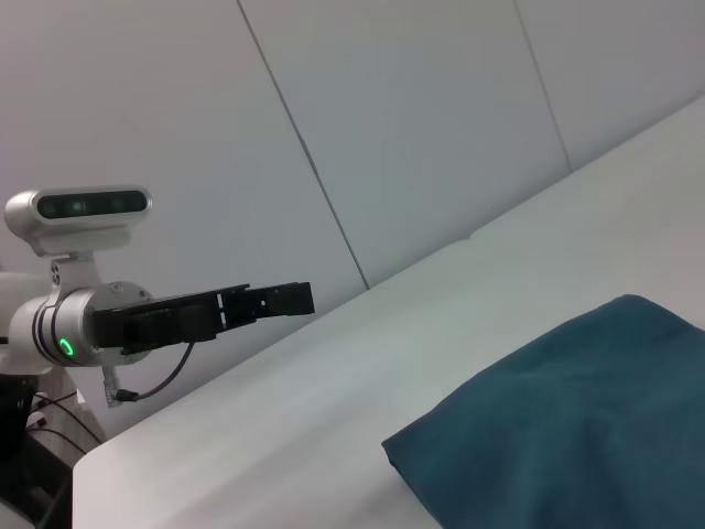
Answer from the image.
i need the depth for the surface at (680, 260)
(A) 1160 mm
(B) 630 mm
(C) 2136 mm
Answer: (B) 630 mm
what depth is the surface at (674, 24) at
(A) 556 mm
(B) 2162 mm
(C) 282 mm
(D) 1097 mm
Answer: (D) 1097 mm
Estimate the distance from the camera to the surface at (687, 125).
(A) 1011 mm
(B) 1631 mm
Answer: (A) 1011 mm
